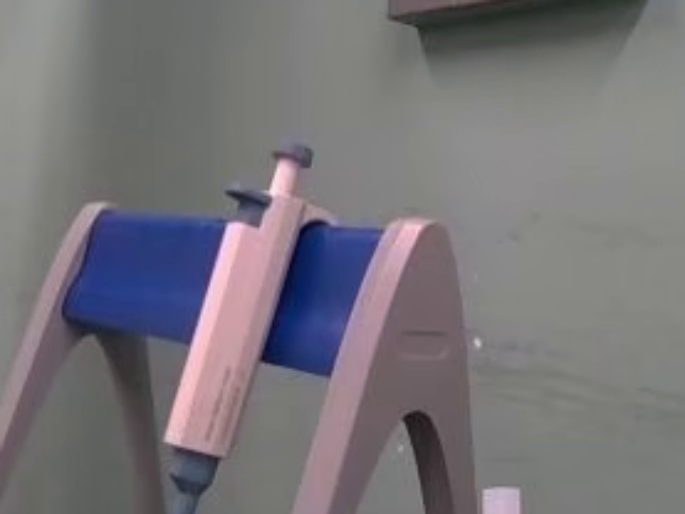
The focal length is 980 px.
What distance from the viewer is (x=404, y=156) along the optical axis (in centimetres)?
94.4

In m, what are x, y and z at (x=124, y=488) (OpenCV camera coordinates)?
(-0.289, 0.310, 1.314)

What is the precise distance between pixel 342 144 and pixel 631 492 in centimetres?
46.9

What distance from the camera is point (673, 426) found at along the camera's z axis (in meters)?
0.706

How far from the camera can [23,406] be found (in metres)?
0.590

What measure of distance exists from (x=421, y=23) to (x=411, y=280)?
57.9 cm

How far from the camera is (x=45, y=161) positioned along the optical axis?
151.1cm

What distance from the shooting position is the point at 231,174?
3.785ft

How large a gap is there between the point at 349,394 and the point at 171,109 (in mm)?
927

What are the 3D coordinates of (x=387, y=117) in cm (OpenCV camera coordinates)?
(4.5, -13.5, 96.6)

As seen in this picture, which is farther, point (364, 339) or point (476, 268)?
point (476, 268)

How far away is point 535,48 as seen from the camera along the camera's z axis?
2.745 feet

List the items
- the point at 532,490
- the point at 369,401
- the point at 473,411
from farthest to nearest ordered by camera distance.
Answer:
the point at 473,411, the point at 532,490, the point at 369,401

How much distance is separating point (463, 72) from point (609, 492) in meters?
0.398

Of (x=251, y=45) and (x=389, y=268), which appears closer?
(x=389, y=268)

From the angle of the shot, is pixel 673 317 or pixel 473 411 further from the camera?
pixel 473 411

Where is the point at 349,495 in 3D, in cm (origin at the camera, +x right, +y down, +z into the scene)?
(0.3, 9.5, 38.5)

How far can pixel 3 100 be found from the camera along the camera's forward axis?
5.357ft

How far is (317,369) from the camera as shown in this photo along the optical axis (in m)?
0.421

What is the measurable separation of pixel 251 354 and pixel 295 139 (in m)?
0.659

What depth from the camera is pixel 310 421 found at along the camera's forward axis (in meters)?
1.021

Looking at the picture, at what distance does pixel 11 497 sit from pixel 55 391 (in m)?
0.230

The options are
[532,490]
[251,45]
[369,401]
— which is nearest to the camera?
[369,401]
